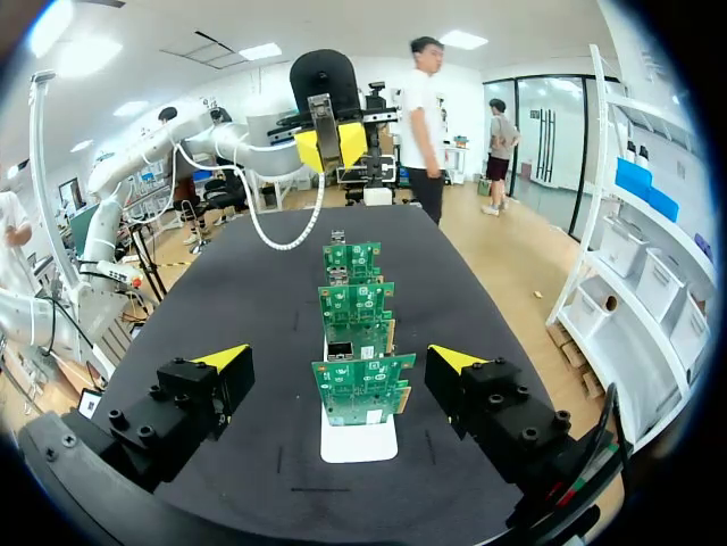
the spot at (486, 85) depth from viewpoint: 3.1 meters
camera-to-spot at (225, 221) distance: 2.9 meters
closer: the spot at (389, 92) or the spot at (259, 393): the spot at (259, 393)
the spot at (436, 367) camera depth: 0.1 meters
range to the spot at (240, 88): 3.0 meters
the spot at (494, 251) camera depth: 1.9 meters
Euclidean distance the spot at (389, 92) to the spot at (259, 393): 4.4 meters
